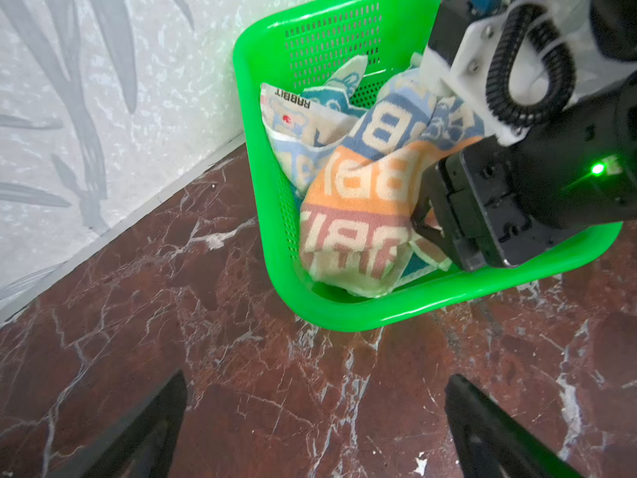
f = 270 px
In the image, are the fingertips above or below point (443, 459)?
above

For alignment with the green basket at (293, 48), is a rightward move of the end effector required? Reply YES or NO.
NO

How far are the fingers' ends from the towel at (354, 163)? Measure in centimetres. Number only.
19.1

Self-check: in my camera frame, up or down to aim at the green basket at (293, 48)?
up

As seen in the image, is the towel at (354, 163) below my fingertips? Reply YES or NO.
NO

